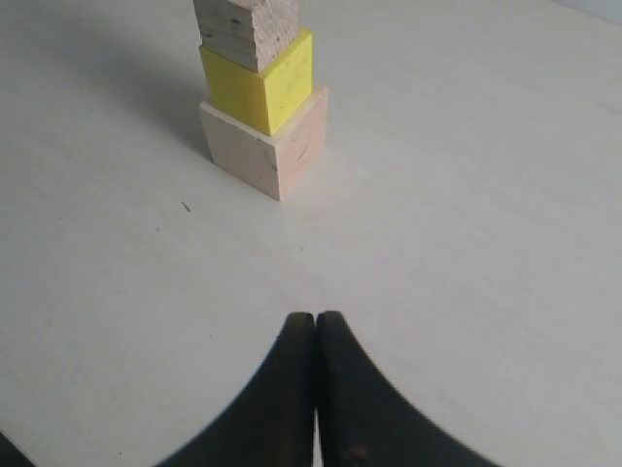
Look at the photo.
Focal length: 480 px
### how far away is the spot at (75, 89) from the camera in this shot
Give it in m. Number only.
0.515

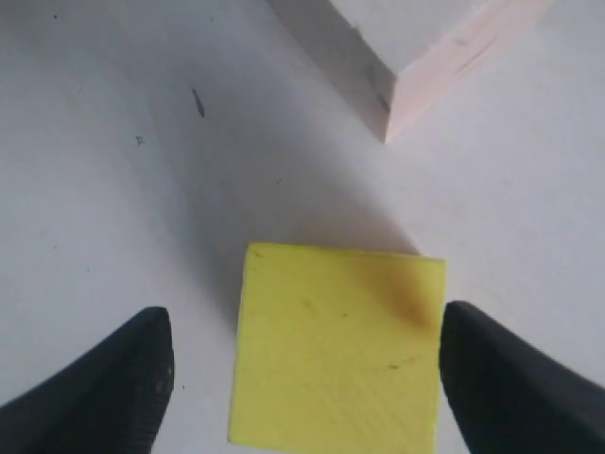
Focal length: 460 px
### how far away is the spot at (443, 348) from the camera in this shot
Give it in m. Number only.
0.108

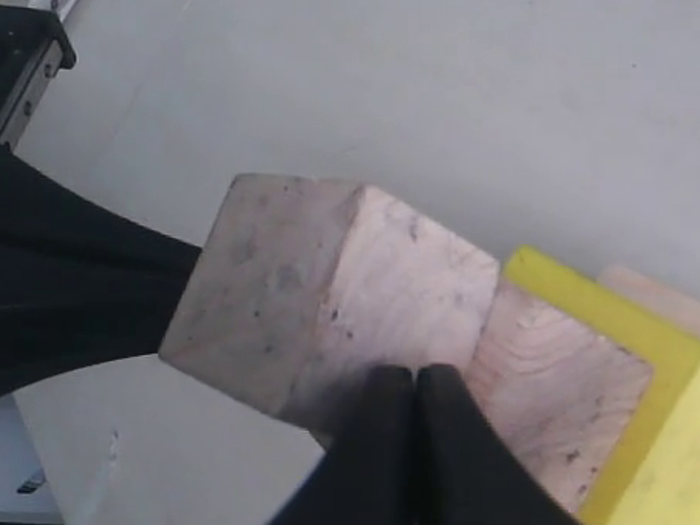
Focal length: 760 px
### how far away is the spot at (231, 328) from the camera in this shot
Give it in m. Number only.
0.135

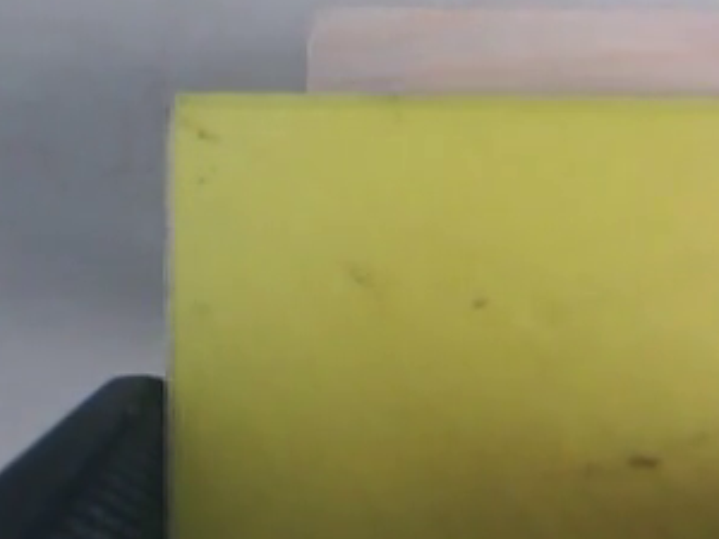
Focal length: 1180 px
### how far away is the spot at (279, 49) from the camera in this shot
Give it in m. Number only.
0.266

